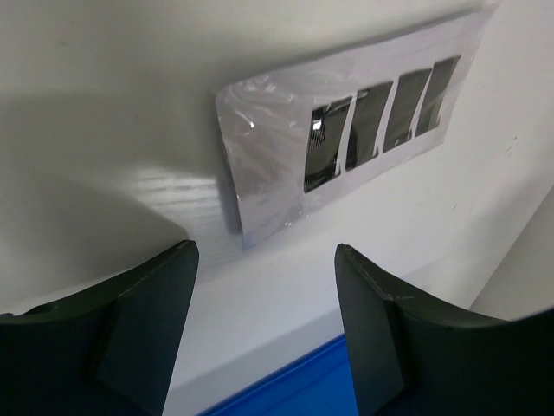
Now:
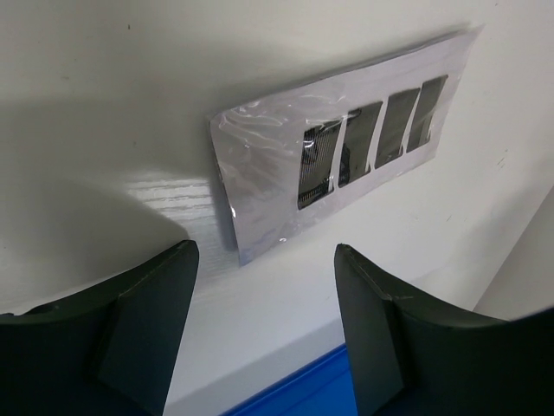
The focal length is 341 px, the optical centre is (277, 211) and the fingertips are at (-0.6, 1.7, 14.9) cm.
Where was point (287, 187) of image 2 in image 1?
[293, 168]
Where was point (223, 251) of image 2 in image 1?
[227, 235]
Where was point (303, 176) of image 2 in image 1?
[310, 157]
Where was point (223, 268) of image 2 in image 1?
[227, 252]
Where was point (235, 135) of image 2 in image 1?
[242, 111]
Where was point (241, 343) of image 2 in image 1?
[245, 329]
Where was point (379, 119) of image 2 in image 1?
[389, 100]
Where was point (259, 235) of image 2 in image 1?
[264, 218]
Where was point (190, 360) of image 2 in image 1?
[194, 345]
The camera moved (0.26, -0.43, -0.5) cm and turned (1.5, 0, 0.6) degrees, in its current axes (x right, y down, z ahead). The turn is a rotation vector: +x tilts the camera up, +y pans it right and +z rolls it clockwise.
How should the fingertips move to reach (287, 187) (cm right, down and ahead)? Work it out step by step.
Same point in image 1: (293, 168)
Lens distortion: small
With the camera's turn undone = (293, 168) rotated by (-1.5, 0, -0.6) degrees = (293, 177)
Parallax in y = 177 - 187 = -10 px
Pixels from centre = 177 - 211 = -34 px
Depth = (focal length * move down - pixels from centre * move ahead) / parallax = (341 * (-0.43) - (-34) * (-0.5)) / (-10) = (-146.63 - 17) / (-10) = -163.63 / (-10) = 16.4 cm
Right of the camera = (x - centre x) * depth / focal length = (287 - 277) * 16.4 / 341 = 0.5 cm
Down from the camera = (y - centre y) * depth / focal length = (187 - 211) * 16.4 / 341 = -1.2 cm
Offset = (right, down, depth) - fingertips = (0.5, -1.2, 16.4) - (-0.6, 1.7, 14.9) = (1.1, -2.9, 1.5) cm
Between the fingers? no
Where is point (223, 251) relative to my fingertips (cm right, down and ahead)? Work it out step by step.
Same point in image 1: (227, 235)
Lens distortion: small
With the camera's turn undone = (227, 235) rotated by (-1.5, 0, -0.6) degrees = (227, 245)
Parallax in y = 245 - 251 = -6 px, too small to triangulate
Estimated depth: about 16.4 cm
Right of the camera = (x - centre x) * depth / focal length = (223 - 277) * 16.4 / 341 = -2.6 cm
Down from the camera = (y - centre y) * depth / focal length = (251 - 211) * 16.4 / 341 = 1.9 cm
Offset = (right, down, depth) - fingertips = (-2.6, 1.9, 16.4) - (-0.6, 1.7, 14.9) = (-2.0, 0.2, 1.5) cm
Between the fingers? maybe
